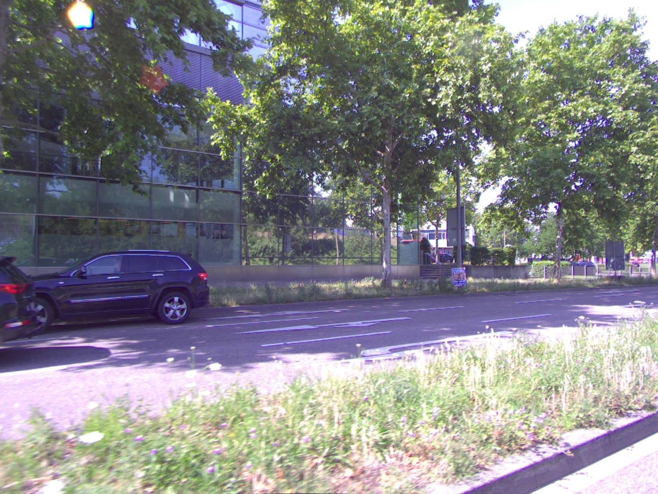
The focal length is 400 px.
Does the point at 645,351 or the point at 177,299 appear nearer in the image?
the point at 645,351

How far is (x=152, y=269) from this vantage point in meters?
9.44

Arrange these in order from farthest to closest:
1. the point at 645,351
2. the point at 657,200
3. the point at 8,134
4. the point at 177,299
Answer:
the point at 657,200, the point at 8,134, the point at 177,299, the point at 645,351

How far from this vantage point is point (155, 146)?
41.7 feet

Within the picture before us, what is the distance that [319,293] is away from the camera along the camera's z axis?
15008 mm

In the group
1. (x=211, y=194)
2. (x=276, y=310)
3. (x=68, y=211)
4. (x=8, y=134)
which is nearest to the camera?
(x=276, y=310)

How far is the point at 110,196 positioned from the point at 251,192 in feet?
32.5

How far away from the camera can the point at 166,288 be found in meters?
9.68

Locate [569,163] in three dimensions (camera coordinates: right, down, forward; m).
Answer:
(13.45, -4.49, 23.47)

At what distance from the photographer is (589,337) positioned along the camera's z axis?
555cm

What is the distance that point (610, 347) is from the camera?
500 centimetres

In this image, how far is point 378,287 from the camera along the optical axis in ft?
56.2

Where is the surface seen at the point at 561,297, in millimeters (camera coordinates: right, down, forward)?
(8835, 1861, 15921)

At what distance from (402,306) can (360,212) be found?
25.3 meters

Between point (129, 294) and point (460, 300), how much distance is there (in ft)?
35.7

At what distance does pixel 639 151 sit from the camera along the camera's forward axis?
21.9 meters

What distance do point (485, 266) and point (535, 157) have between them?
678 inches

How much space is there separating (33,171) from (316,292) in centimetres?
1887

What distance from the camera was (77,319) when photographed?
9830 mm

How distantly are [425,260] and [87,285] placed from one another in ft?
98.0

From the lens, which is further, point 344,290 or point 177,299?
point 344,290

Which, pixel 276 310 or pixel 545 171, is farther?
pixel 545 171

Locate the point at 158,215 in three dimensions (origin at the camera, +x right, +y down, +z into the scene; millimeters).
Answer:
(-9458, -1710, 22029)
